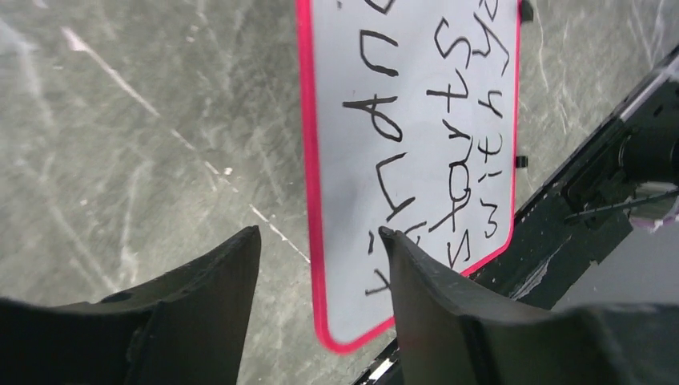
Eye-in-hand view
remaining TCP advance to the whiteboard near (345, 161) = 1.9 in.
